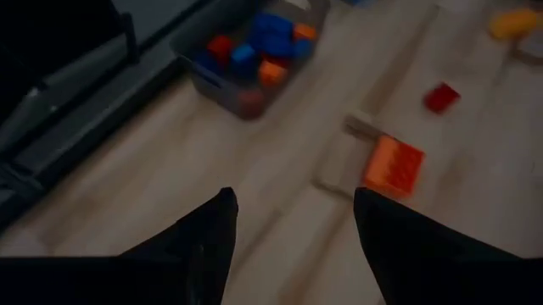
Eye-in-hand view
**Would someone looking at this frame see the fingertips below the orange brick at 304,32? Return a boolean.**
True

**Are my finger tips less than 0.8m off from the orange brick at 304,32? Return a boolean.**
True

